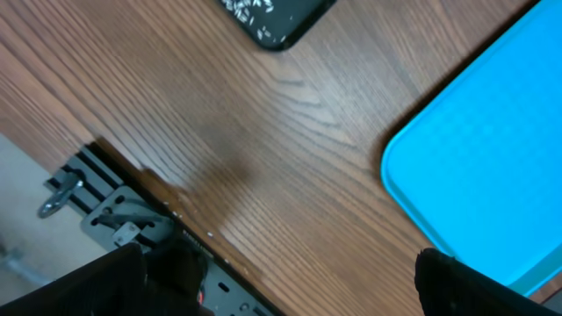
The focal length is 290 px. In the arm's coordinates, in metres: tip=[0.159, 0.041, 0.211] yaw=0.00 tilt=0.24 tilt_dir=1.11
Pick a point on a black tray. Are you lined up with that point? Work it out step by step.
Black tray: pixel (276, 21)
Going straight down, the gripper lands at: (259, 141)
Gap right in the picture ~ 0.017 m
Gap up in the picture ~ 0.121 m
Picture right, in the arm's axes = (cos(yaw), sin(yaw)) = (cos(0.00), sin(0.00)) = (1.000, 0.000)
Picture up, in the arm's axes = (-sin(yaw), cos(yaw)) = (0.000, 1.000)
Move = gap right * picture right + gap up * picture up = 0.017 * (1.000, 0.000) + 0.121 * (0.000, 1.000) = (0.017, 0.121) m
Target = tip + move = (0.159, 0.041) + (0.017, 0.121) = (0.176, 0.162) m
Length of the move = sqrt(0.017**2 + 0.121**2) = 0.122 m
Lined up (within 0.02 m)? 0.122 >= 0.02, so no
